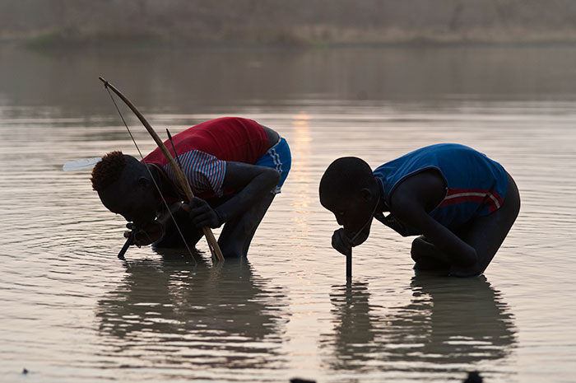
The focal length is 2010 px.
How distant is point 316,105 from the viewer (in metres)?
40.9

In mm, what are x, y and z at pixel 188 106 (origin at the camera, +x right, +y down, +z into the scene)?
(-2057, -1743, 41250)

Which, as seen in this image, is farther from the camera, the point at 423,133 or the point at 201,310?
the point at 423,133

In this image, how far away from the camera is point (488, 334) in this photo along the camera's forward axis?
1050 centimetres

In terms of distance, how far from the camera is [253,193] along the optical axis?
13555mm

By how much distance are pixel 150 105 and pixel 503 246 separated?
27.5m

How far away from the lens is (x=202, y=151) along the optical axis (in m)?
13.5

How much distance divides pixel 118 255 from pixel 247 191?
3.88 feet

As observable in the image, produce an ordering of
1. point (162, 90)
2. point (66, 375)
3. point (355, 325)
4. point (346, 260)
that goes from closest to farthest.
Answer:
1. point (66, 375)
2. point (355, 325)
3. point (346, 260)
4. point (162, 90)

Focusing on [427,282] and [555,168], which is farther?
[555,168]

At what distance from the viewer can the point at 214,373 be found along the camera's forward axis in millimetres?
9164

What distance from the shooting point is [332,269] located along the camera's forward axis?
43.9 ft

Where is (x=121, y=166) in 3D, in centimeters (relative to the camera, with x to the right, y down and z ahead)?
(-107, -16, 1291)

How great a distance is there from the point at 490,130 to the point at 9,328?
20568 millimetres

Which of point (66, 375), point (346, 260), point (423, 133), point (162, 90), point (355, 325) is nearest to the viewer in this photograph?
point (66, 375)

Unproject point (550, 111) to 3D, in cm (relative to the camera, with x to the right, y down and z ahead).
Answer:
(489, -149, 3741)

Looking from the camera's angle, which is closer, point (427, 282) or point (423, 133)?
point (427, 282)

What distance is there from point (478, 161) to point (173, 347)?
129 inches

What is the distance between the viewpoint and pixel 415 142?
27812mm

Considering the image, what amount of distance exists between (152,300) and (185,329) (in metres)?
1.39

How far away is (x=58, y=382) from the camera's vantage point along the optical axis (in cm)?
902

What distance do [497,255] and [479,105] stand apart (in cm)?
2735

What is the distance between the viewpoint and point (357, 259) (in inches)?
547
